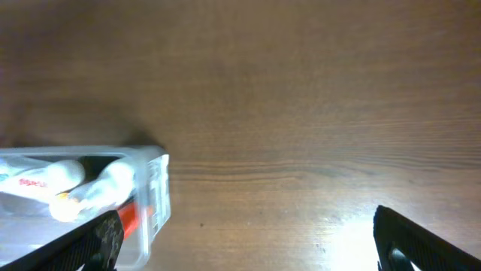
1. How far is the white bottle @ (35, 179) laterally from where the fingertips are? A rough figure will do. Write numbers in words.
left: twenty-eight centimetres
2. Given the gripper's current pointing direction, how far ahead of the fingertips is the white bottle @ (35, 179)? A rough figure will do. Write numbers in words.
twenty centimetres
